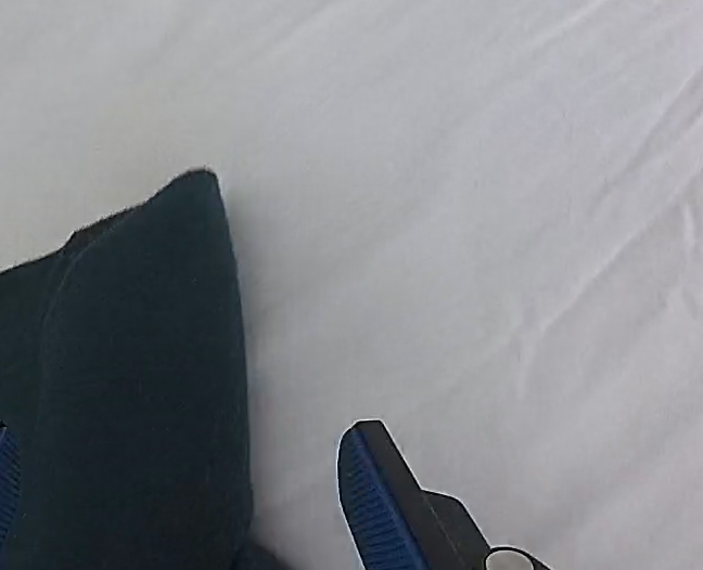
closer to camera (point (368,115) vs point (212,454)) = point (212,454)
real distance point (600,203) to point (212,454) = 0.129m
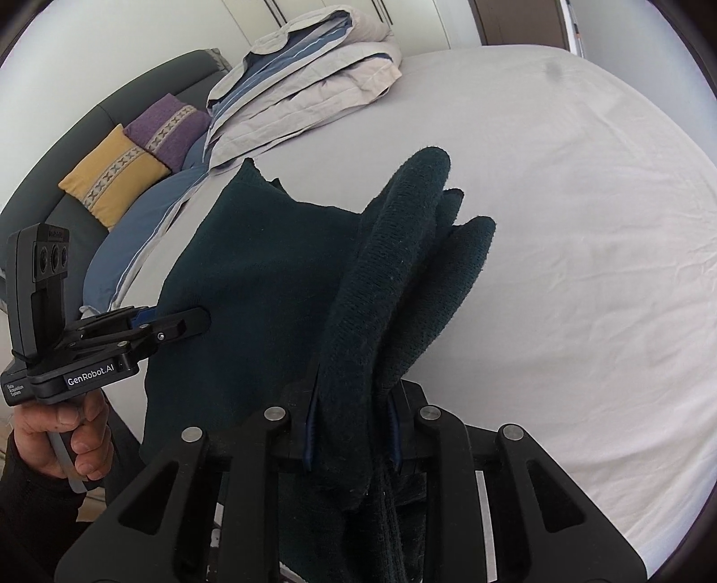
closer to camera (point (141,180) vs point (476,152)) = point (476,152)
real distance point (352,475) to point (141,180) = 1.353m
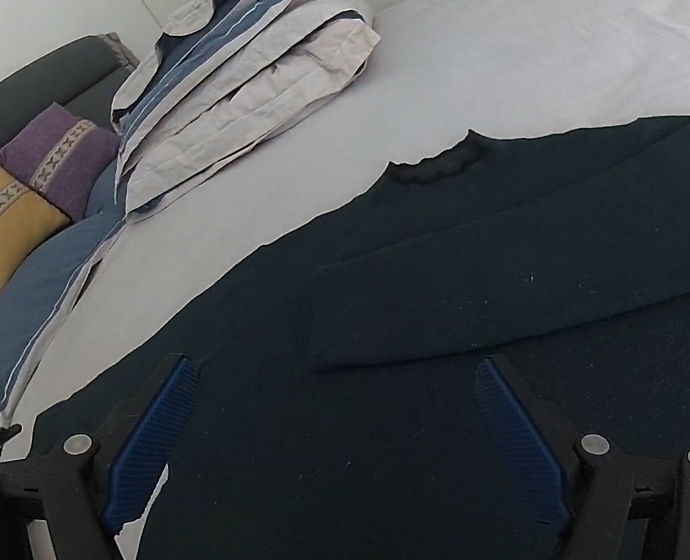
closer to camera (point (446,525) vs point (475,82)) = point (446,525)
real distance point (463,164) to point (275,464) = 0.310m
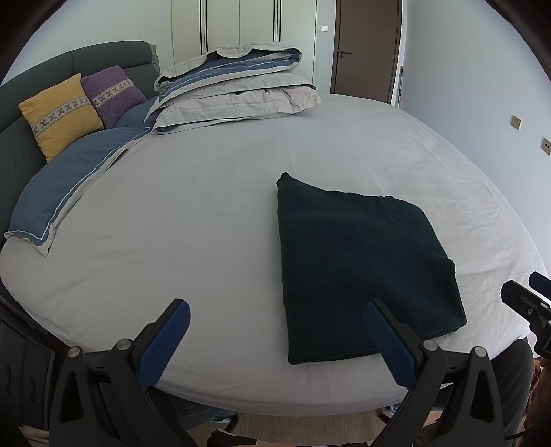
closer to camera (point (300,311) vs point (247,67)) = point (300,311)
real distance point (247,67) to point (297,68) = 1.553m
